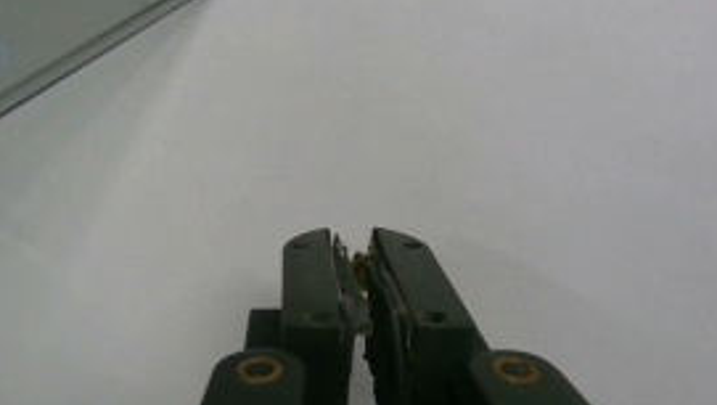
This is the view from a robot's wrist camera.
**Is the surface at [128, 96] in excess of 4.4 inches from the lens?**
Yes.

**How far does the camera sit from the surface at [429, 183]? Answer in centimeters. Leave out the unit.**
14.4

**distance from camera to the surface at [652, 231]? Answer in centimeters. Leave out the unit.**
14.1

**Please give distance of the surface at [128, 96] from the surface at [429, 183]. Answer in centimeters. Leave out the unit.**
8.4

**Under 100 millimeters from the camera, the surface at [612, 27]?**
No.

